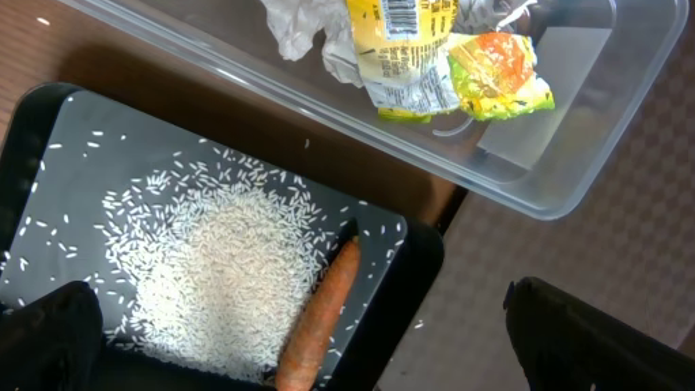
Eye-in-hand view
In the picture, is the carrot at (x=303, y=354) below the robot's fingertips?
yes
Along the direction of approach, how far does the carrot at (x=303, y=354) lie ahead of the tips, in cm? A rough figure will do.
15
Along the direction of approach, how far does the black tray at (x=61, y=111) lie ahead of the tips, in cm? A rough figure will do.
18
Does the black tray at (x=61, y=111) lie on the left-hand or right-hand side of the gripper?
left
